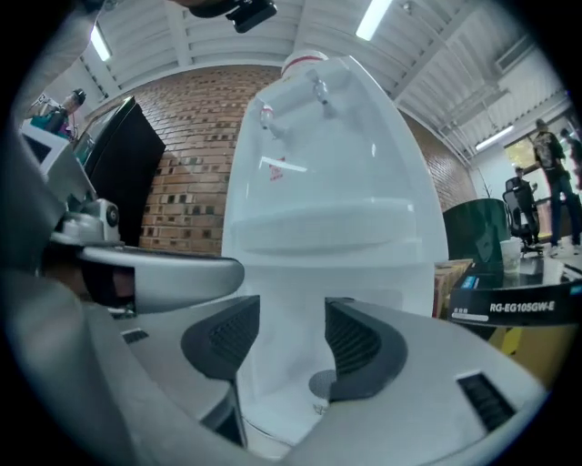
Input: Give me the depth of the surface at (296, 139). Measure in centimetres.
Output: It's 21.7 centimeters away.
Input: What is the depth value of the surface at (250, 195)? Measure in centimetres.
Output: It's about 24.1 centimeters away.
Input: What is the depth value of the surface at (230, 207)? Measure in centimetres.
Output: 22.8 centimeters from the camera.
